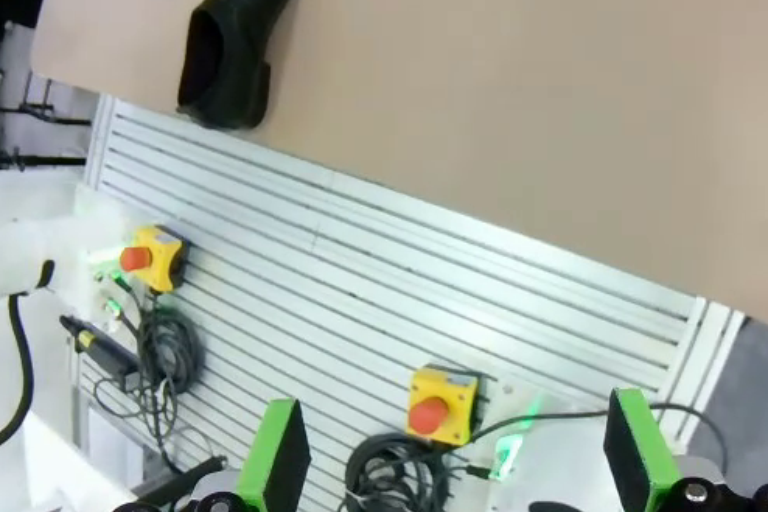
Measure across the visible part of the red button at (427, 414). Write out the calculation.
Actual span ≈ 4.6 cm
Edges: (413, 429), (442, 400)
Apparent span = sqrt((442 - 413)^2 + (429 - 400)^2) = 41 px
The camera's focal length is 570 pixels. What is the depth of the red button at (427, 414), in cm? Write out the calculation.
Depth = focal length * actual span / apparent span = 570 * 4.6 / 41 = 64.0 cm
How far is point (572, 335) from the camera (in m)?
0.639
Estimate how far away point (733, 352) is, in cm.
124.0
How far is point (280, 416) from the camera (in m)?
0.127
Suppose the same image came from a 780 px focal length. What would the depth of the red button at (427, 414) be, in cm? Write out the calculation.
Depth = focal length * actual span / apparent span = 780 * 4.6 / 41 = 87.5 cm
